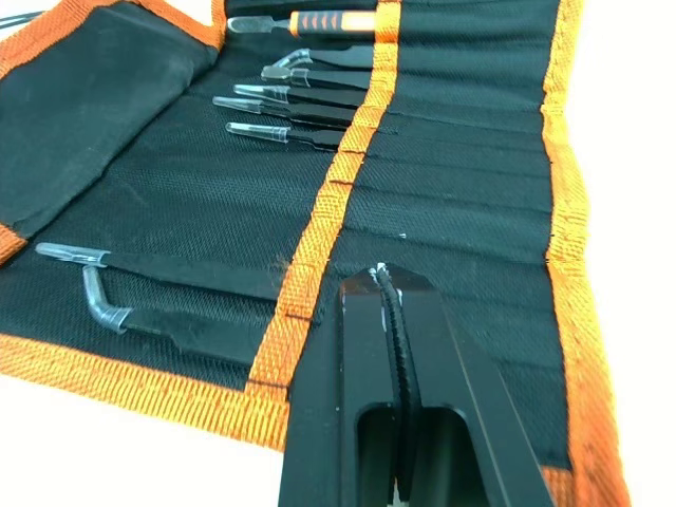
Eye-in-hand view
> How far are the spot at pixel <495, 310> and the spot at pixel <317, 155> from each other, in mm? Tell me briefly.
Best guess: 80mm.
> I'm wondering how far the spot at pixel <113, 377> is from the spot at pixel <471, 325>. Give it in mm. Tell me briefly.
approx 86mm
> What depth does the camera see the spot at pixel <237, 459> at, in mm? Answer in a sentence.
I'd estimate 84mm.
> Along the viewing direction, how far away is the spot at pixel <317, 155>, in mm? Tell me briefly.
Estimated at 148mm.
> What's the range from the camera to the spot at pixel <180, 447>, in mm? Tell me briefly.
About 86mm.
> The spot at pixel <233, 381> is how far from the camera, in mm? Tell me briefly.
Looks like 95mm.
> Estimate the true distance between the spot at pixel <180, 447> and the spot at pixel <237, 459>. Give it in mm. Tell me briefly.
Roughly 13mm.
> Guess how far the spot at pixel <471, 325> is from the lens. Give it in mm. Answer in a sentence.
That's 102mm.
